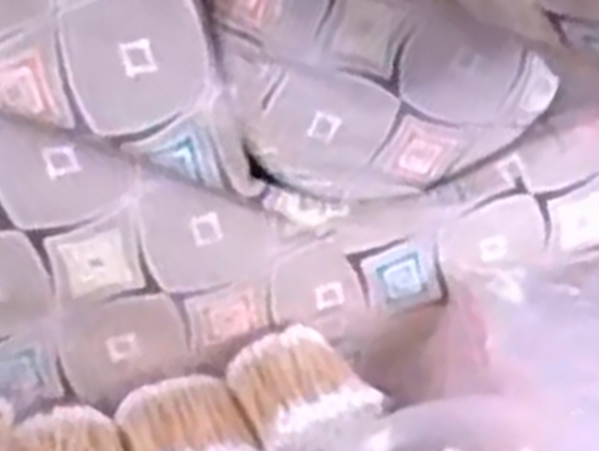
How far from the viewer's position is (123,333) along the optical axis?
619 millimetres

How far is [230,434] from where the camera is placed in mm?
599

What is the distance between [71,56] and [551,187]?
25.8 cm

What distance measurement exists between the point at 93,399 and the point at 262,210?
12.9 cm

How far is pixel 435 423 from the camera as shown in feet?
1.896

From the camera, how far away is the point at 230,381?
0.627 m

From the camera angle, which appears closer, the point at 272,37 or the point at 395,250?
the point at 272,37

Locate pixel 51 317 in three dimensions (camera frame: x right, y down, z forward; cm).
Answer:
(-11.4, 4.4, 60.0)

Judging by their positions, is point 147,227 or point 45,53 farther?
point 147,227

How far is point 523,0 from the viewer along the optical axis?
48.6cm

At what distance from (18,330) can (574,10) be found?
30.2 centimetres

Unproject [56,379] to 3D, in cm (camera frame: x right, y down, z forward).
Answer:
(-11.7, 7.5, 62.3)

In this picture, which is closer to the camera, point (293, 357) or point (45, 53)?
point (45, 53)

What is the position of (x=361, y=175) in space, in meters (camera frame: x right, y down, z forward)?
(0.031, -0.025, 0.620)

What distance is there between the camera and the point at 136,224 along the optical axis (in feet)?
1.949

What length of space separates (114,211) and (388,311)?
0.154 m

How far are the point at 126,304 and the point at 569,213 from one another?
23.7cm

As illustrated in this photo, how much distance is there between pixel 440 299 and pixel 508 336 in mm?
52

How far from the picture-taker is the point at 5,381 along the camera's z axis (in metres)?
0.613

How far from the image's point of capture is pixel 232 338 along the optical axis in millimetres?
642

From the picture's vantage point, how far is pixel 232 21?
57.1 cm
